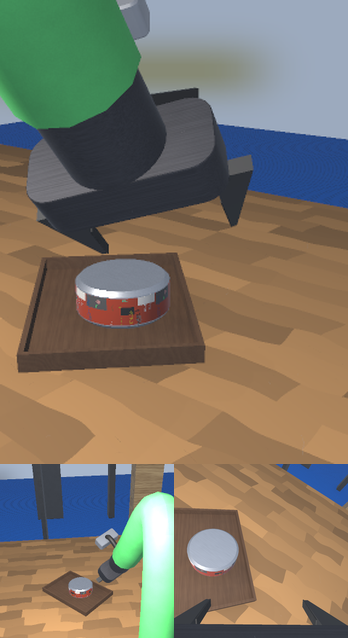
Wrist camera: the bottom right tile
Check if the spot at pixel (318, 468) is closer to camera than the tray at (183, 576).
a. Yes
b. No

b

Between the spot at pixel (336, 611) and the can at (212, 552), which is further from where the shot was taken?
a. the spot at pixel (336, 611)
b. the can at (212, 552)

a

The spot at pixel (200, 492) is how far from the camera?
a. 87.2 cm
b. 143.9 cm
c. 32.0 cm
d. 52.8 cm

c

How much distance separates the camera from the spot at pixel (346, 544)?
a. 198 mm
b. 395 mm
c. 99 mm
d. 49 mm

b

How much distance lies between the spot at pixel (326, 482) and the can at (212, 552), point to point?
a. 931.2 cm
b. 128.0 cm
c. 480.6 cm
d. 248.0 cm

d

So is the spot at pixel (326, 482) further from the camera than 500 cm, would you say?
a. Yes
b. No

b

